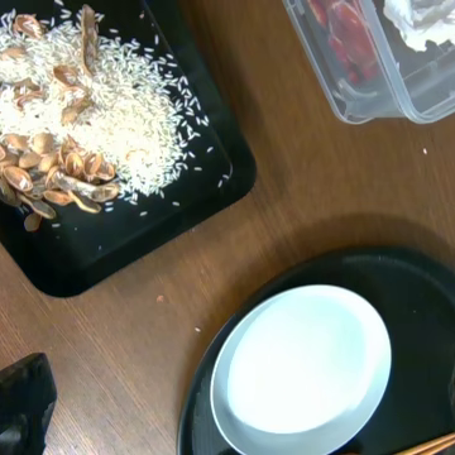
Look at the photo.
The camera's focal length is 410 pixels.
Checking alignment with the shallow black tray near x=73, y=253: does the arm go left or right?
Answer: Left.
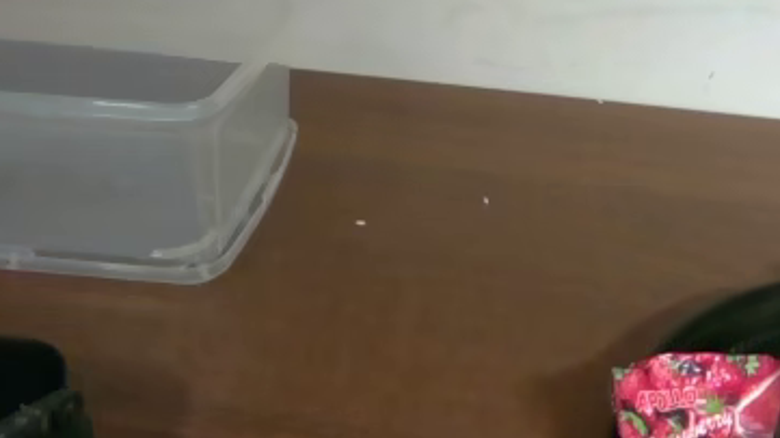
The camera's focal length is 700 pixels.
Checking alignment with the red wrapper near x=701, y=400: does the arm go left or right?
Answer: Right.
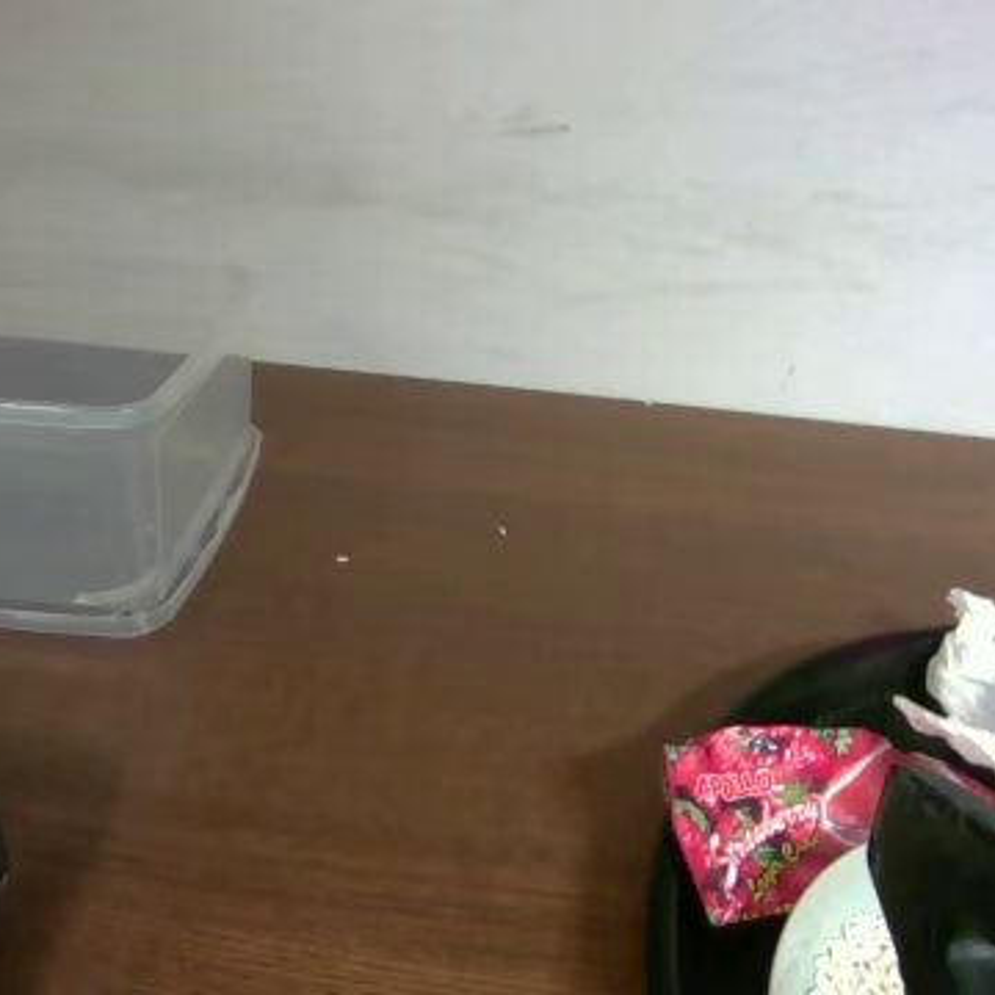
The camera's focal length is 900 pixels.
Checking alignment with the red wrapper near x=778, y=786: does the arm go left or right?
Answer: Right.
